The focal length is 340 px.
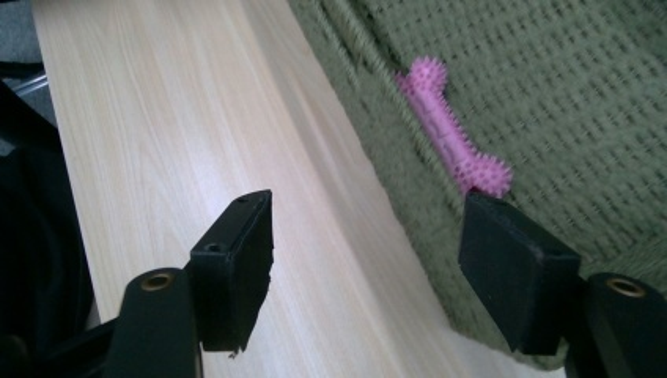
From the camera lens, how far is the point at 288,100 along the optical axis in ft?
0.962

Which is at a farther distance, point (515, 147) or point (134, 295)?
point (515, 147)

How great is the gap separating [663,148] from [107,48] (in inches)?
18.85

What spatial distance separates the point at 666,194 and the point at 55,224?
53.3cm

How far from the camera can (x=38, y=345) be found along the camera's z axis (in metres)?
0.310

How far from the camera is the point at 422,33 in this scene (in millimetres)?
291

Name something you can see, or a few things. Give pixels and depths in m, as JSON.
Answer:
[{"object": "basket", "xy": [567, 95], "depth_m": 0.262}]

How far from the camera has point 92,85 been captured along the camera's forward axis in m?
0.323

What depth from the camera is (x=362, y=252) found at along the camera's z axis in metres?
0.252

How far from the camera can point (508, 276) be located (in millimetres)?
77

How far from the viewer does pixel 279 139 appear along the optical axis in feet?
0.933

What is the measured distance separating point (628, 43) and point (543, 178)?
135 millimetres

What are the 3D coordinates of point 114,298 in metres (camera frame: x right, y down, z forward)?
(-0.171, 0.086, 0.265)

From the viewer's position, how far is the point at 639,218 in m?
0.232

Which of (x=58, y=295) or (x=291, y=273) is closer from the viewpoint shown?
(x=291, y=273)

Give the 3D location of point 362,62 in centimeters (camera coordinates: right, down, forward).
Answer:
(1.5, -6.4, 17.3)

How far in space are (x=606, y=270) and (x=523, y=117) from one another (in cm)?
11.9
